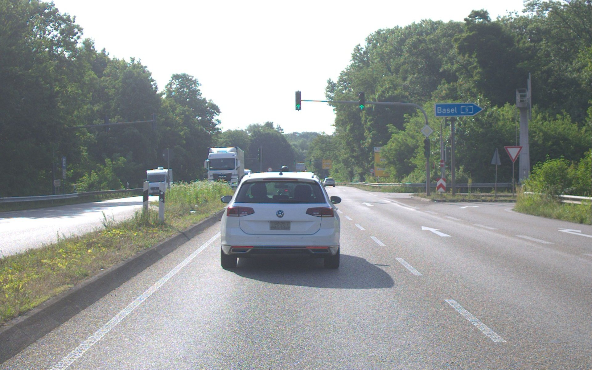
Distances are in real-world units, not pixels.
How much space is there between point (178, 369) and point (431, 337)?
8.88 ft

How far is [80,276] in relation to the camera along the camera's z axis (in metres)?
12.9

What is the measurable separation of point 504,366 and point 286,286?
19.5 feet

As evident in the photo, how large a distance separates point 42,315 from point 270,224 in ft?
16.5

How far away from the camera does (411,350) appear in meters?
9.10

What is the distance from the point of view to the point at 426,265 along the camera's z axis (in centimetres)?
1730

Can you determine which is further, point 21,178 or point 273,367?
point 21,178

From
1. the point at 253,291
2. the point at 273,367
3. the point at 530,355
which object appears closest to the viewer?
the point at 273,367

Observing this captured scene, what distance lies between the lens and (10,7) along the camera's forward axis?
6498 cm

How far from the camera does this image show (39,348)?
29.3 feet

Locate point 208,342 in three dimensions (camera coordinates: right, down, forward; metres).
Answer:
(-0.74, 1.39, 9.19)

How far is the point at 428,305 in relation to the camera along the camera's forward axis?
11.9m

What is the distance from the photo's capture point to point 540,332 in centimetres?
1011

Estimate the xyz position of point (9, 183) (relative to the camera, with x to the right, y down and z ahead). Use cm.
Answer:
(-1857, 15, 6884)

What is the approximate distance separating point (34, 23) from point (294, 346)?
6312 centimetres

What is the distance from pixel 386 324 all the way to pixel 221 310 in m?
2.00

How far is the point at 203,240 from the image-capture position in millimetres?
22787

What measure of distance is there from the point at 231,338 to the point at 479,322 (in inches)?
105

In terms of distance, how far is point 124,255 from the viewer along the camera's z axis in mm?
16352

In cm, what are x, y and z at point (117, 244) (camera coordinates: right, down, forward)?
(-301, 107, 1798)

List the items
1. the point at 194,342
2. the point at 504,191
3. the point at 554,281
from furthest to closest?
the point at 504,191, the point at 554,281, the point at 194,342

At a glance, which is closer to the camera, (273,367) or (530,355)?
(273,367)

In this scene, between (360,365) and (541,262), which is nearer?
(360,365)
